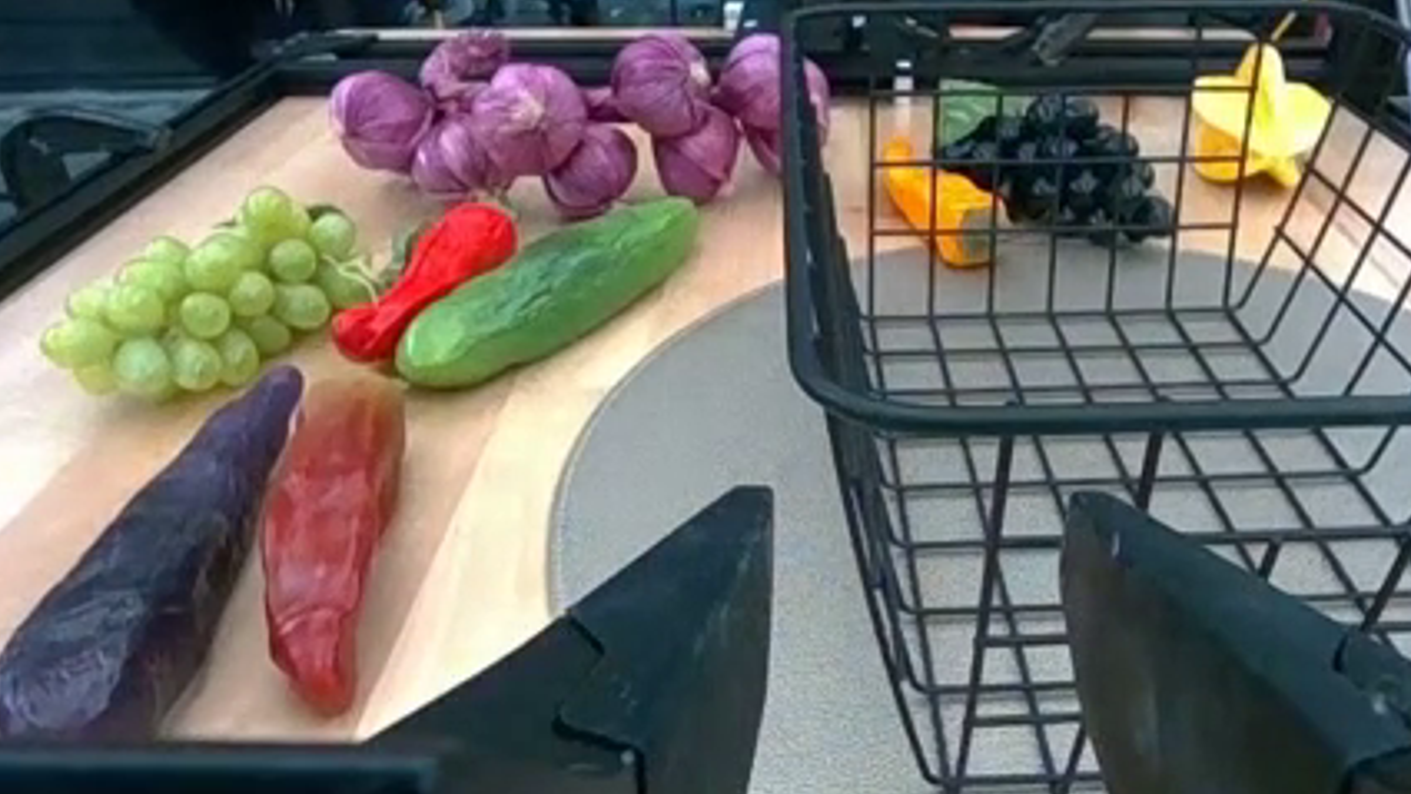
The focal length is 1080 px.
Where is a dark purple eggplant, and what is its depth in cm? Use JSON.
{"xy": [97, 662], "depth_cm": 25.5}
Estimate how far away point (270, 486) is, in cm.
35.3
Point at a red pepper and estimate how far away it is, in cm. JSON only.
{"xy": [466, 244], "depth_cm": 47.4}
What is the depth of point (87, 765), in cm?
3.4
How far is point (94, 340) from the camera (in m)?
0.389
